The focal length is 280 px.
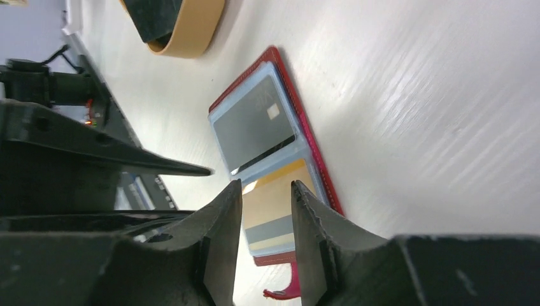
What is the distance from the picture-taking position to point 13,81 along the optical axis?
43.6 centimetres

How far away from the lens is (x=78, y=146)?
0.513ft

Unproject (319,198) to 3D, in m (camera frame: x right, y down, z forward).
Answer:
(0.034, 0.030, 0.184)

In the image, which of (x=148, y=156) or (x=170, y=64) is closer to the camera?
(x=148, y=156)

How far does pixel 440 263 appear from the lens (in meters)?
0.031

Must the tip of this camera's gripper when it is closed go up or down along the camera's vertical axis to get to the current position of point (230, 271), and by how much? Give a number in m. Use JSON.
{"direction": "down", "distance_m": 0.029}

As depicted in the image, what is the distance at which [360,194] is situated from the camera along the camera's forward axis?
0.576 feet

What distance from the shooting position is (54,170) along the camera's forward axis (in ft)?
0.523

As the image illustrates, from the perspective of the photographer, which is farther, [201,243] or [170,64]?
[170,64]

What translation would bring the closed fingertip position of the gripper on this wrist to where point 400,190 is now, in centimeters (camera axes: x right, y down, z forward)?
(7.7, 0.4, 0.9)

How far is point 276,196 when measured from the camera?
0.211 m

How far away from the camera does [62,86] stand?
0.500 m

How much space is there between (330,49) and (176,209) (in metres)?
0.275

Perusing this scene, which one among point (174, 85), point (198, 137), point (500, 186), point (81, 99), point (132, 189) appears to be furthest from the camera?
point (81, 99)

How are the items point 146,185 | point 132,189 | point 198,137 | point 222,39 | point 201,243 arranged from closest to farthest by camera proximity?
point 201,243 → point 222,39 → point 198,137 → point 146,185 → point 132,189

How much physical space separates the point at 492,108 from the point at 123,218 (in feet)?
0.683

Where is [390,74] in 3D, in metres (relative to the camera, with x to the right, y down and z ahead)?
(0.070, -0.046, 0.157)

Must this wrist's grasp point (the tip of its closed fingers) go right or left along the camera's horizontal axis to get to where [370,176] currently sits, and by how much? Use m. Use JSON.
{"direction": "right", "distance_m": 0.064}

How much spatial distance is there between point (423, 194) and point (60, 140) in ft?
0.658

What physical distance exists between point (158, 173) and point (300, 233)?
13.7cm

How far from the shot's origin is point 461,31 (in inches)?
5.19

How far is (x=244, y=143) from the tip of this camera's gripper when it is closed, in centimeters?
9.0

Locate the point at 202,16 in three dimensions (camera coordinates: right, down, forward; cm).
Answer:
(-5.7, -11.9, 23.8)

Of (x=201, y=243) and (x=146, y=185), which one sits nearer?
(x=201, y=243)

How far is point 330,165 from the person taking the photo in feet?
0.619
